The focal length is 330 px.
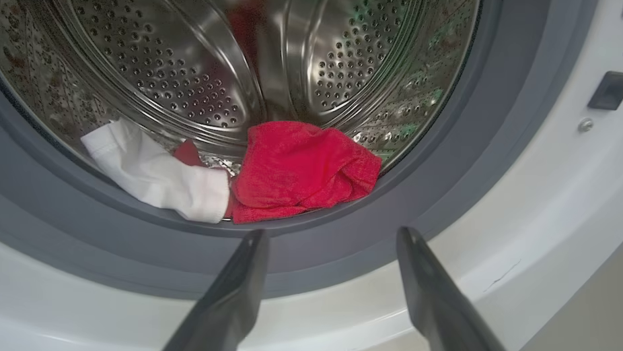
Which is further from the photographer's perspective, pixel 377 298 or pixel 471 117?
pixel 377 298

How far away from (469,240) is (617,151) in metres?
0.111

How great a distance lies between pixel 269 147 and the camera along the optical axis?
0.258 m

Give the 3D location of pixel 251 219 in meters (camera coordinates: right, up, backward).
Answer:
(-0.050, -0.037, -0.272)

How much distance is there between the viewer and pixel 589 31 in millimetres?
154

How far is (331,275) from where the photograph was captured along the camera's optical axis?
0.241 metres

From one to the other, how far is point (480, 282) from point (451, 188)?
105 mm

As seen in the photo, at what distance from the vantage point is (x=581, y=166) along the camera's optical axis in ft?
0.674

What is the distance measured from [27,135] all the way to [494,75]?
0.921 feet

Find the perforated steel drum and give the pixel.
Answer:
(204, 50)

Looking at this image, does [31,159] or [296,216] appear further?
[296,216]

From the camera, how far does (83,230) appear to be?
0.202 metres

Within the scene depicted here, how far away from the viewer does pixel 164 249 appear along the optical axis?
0.758 ft

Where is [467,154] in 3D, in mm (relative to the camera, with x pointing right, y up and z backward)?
(97, 13, -201)

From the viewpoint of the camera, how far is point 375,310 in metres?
0.278

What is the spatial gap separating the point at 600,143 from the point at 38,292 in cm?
36.7

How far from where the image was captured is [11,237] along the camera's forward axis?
0.175 m

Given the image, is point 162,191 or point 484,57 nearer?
point 484,57
